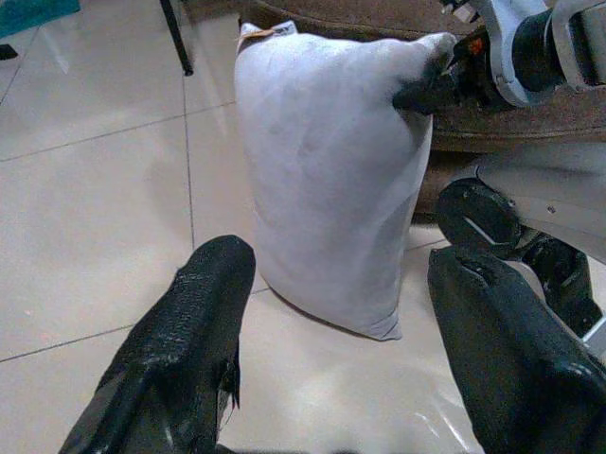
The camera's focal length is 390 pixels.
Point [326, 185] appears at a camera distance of 45.1cm.
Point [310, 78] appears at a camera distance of 40.7cm.
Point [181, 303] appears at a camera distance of 6.9cm.
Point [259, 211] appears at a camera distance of 55.9cm.
